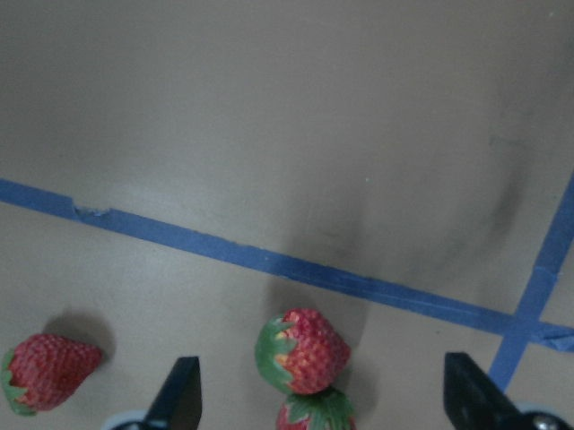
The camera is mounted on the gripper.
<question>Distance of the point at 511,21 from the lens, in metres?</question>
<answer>Approx. 0.139 metres.</answer>
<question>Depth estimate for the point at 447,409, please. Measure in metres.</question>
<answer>Approx. 0.145 metres.</answer>
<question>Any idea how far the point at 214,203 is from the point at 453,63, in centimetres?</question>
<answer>Approx. 10.1 centimetres.</answer>
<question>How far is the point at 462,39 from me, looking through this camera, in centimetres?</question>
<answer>Approx. 14.2 centimetres.</answer>
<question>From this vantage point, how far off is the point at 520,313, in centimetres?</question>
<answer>Approx. 16.5 centimetres.</answer>
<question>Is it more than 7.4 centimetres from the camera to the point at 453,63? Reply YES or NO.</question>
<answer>YES.</answer>
